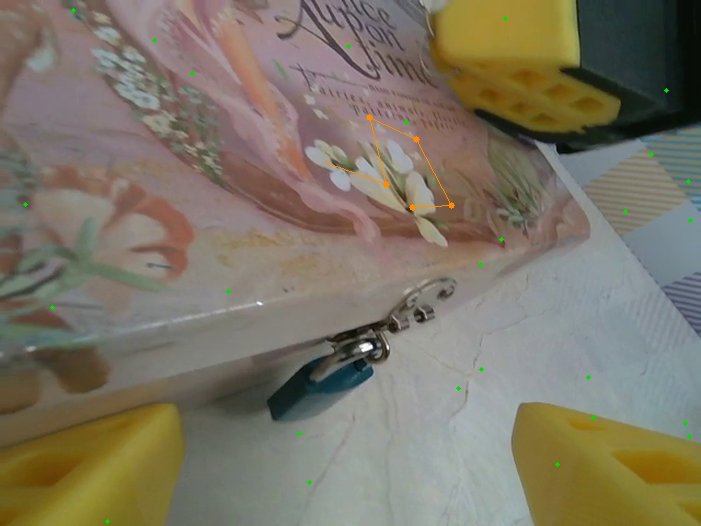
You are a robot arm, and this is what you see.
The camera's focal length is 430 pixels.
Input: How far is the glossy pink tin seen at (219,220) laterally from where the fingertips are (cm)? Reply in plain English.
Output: The lateral shift required before the jaws line up with the glossy pink tin seen at (219,220) is 1.9 cm left.
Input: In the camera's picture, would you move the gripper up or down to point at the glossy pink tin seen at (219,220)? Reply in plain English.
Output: Going by the hand-eye camera, the hand must shift toward the glossy pink tin seen at (219,220) up.
